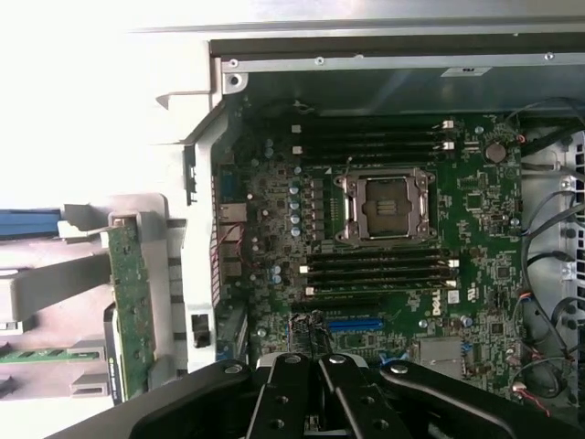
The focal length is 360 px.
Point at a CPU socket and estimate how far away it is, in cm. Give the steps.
Position in the image: (387, 200)
Edges: (345, 208), (428, 206)
Size in pixels = sqrt((428 - 345)^2 + (208 - 206)^2) = 83 px
True size: about 8.4 cm
Depth = focal length * true size / size in pixels = 360 * 8.4 / 83 = 36.4 cm
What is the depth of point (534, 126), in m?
0.37
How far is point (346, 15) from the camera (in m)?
0.37
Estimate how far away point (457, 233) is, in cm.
36.5
